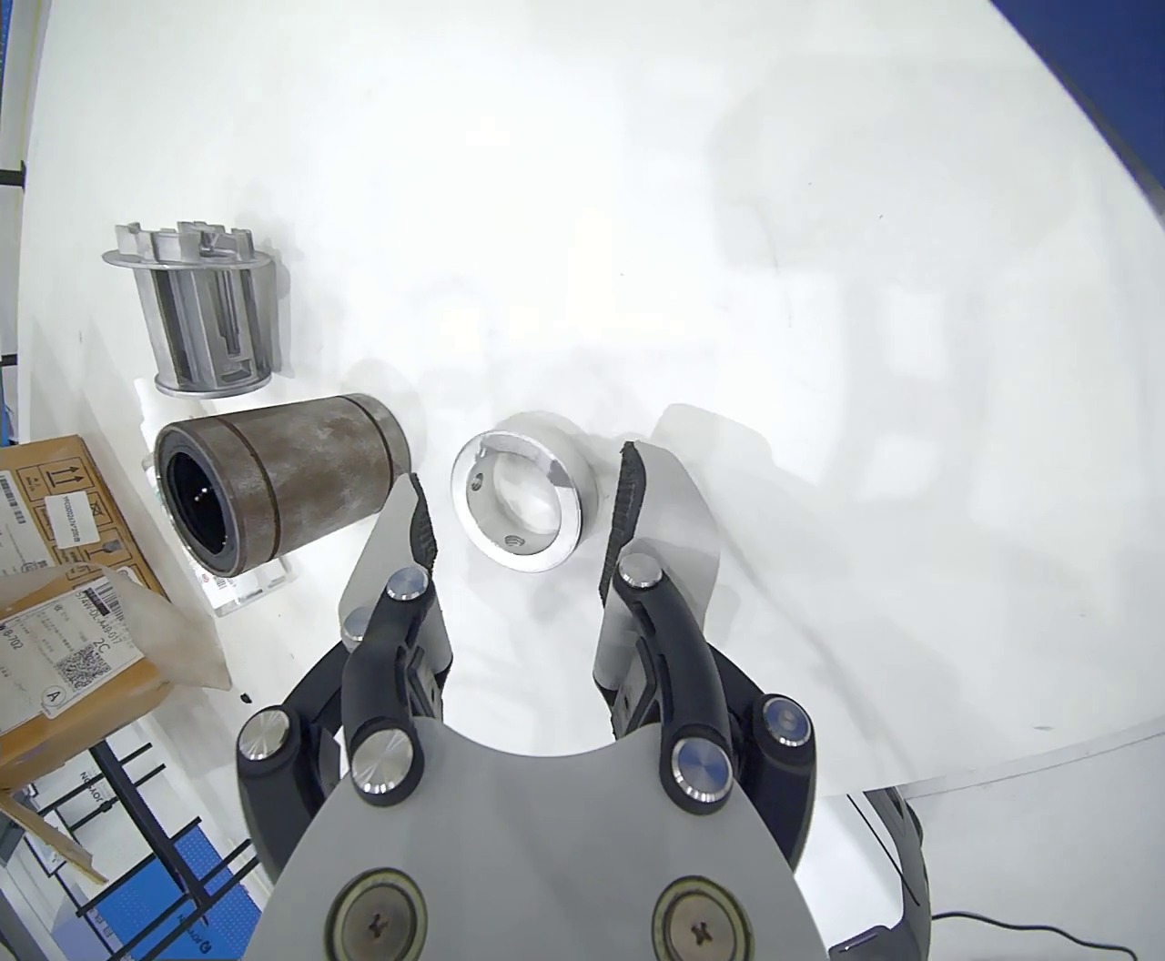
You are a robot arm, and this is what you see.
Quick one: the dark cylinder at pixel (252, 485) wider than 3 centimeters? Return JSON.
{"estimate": true}
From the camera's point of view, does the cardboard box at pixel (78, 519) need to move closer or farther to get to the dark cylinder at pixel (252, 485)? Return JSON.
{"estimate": "closer"}
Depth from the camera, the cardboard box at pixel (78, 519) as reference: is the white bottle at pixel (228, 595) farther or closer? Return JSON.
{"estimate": "closer"}
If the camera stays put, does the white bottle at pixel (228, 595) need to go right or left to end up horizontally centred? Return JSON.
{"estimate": "right"}
